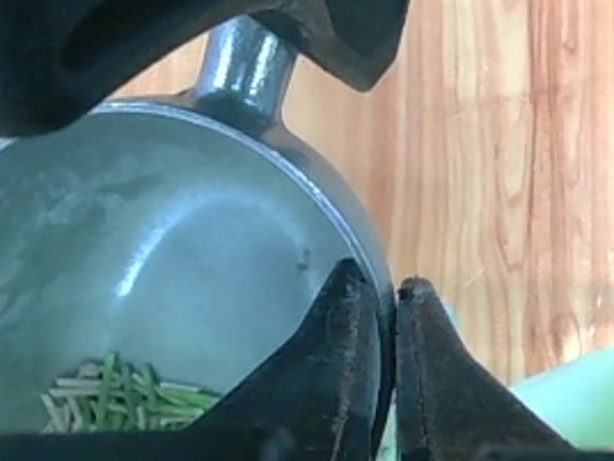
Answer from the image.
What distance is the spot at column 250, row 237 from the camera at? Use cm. 17.2cm.
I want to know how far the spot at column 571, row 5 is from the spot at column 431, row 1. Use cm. 5.4cm.
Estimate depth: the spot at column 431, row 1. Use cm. 34.2cm.
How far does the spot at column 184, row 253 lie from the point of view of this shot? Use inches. 7.0in.
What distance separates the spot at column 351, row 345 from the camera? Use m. 0.108m.
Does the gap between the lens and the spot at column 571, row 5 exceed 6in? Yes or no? Yes.
